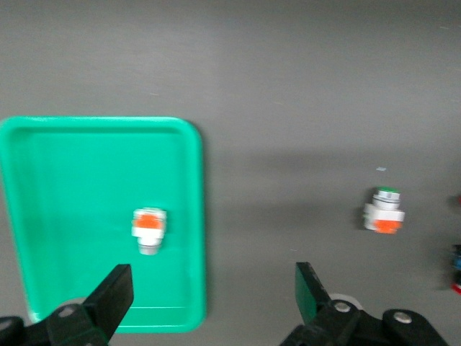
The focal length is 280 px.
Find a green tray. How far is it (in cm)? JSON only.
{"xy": [57, 166], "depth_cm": 39.5}
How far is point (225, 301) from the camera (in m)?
0.455
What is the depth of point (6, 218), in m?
0.413
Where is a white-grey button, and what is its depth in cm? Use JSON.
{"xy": [150, 229], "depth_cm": 38.8}
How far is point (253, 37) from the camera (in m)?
0.358
